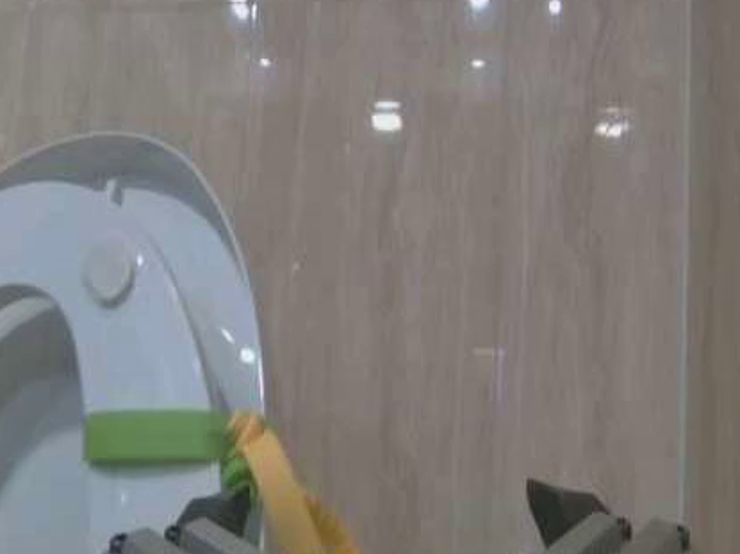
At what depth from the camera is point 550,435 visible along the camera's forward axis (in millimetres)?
603

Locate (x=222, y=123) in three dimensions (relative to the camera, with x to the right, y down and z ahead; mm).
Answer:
(-182, -141, 715)

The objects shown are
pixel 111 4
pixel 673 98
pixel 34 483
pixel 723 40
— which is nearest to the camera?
pixel 34 483

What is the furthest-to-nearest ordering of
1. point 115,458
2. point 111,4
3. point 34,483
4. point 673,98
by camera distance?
point 111,4
point 673,98
point 34,483
point 115,458

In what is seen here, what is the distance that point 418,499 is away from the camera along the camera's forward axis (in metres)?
0.617

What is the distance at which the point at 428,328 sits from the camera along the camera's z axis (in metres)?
0.639

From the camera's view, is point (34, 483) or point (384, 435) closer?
point (34, 483)

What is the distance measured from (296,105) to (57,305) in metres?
0.405

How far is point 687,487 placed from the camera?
553 mm

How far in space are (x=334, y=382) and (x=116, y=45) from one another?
0.441 meters

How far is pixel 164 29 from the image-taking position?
753 millimetres

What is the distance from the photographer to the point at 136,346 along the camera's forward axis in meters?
0.322

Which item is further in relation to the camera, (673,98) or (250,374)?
(673,98)

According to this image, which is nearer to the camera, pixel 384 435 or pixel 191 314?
pixel 191 314

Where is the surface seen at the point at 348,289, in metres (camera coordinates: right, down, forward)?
(-0.025, 0.010, 0.659)

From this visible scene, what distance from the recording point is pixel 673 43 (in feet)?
2.093

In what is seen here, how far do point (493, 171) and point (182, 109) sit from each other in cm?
38.4

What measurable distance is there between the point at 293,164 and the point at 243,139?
0.069 m

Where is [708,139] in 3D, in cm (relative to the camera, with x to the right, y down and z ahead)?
(31.3, -9.5, 53.9)

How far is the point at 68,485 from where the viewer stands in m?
0.373

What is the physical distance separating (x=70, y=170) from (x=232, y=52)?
34.3cm

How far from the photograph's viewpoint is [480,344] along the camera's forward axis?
2.057 feet

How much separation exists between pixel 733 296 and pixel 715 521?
145 millimetres
